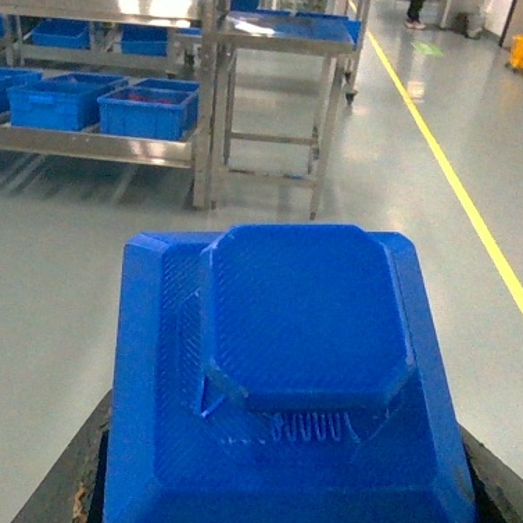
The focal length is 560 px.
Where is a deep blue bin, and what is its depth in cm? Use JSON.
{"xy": [280, 391], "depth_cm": 6.3}
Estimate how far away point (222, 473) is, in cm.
6.5
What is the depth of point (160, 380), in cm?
7.1
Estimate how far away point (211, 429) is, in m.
0.068
